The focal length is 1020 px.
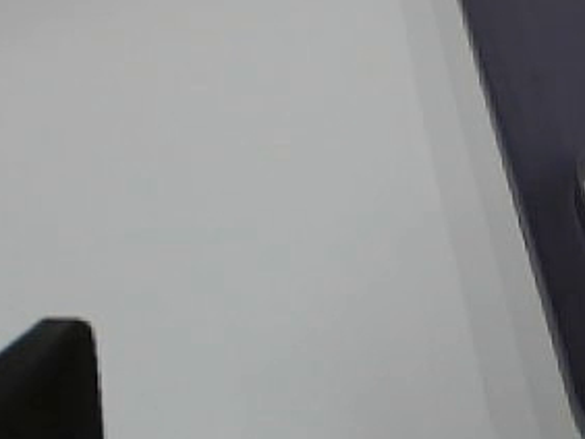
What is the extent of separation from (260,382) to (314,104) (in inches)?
5.68

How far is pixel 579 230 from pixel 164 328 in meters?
0.17

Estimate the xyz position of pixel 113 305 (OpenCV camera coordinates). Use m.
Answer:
(-0.075, 0.035, 0.446)

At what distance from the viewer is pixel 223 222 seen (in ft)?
1.51

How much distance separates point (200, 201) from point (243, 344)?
3.08 inches

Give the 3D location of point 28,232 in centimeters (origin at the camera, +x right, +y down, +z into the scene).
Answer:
(-11.8, 0.5, 47.8)

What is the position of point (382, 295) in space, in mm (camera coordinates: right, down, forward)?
(37, 31, 422)

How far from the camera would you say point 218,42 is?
52.9cm

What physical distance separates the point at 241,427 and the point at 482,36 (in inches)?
8.67

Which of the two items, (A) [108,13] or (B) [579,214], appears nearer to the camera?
(B) [579,214]

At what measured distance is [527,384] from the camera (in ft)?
1.27

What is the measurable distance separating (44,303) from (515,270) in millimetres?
199

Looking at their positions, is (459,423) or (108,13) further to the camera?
(108,13)

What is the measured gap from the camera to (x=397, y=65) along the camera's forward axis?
19.49 inches

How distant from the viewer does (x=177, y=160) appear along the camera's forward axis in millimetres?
487

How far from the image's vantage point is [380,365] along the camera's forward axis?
405 mm

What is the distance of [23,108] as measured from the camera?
0.53 m

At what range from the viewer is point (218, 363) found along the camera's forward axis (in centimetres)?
42.0

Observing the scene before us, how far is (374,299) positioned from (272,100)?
125 mm

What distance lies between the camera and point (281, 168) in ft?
1.55
